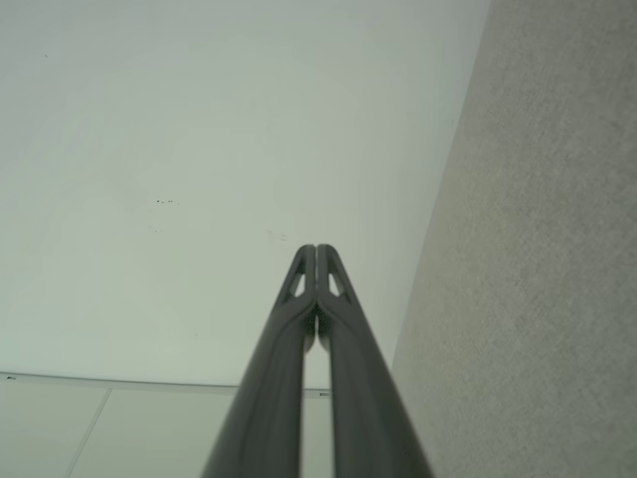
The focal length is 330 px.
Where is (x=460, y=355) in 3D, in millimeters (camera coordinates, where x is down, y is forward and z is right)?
(110, 306, 134)

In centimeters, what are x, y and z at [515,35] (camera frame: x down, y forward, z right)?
(-14.2, 22.0, 13.8)

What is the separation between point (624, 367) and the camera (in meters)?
0.142

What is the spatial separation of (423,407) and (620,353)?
0.310 meters

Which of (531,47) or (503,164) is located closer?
(531,47)

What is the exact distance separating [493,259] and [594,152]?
108 millimetres

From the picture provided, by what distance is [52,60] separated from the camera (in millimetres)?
519

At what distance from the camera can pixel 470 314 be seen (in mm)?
287

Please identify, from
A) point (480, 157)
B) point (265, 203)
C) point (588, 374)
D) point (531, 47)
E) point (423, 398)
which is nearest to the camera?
point (588, 374)

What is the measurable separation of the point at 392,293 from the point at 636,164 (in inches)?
28.84

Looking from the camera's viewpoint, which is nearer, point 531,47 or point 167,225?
point 531,47

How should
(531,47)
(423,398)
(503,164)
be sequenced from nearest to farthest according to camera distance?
(531,47), (503,164), (423,398)

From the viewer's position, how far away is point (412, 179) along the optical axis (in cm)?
64.1

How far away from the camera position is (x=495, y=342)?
0.791ft

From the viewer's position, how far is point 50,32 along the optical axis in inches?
19.42

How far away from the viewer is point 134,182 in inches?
26.07

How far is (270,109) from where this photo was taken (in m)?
0.564

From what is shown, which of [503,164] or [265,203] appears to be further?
[265,203]

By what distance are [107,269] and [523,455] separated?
91.4cm

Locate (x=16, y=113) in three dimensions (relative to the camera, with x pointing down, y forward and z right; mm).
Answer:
(-236, 576, -569)

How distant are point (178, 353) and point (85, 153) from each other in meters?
0.677

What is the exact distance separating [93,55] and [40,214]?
414mm

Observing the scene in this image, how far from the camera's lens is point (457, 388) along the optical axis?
0.308m
